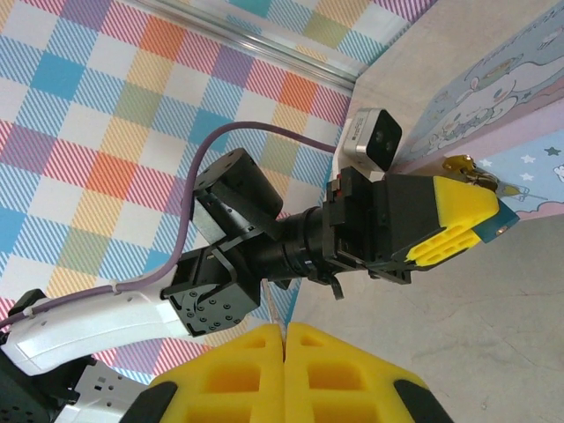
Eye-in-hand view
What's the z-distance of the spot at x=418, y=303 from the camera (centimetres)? Approx. 38.2 centimetres.
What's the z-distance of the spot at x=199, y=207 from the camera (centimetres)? Approx. 27.9 centimetres.
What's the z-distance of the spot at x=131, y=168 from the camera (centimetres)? Approx. 78.5 centimetres.
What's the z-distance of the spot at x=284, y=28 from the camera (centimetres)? Approx. 80.3 centimetres.
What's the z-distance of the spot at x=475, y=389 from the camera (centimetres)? Approx. 28.1 centimetres.
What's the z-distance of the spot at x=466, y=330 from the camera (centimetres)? Approx. 30.8 centimetres.
